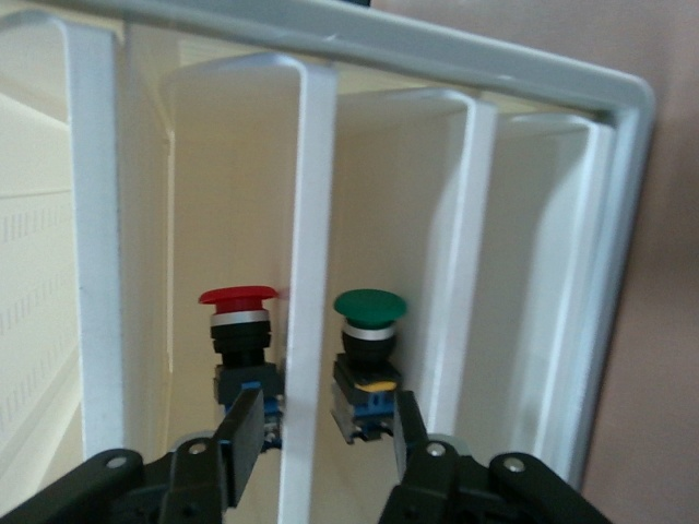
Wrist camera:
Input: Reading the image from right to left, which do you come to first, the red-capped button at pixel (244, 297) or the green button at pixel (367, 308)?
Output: the green button
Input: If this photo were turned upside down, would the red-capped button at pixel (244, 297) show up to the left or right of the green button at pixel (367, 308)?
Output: right
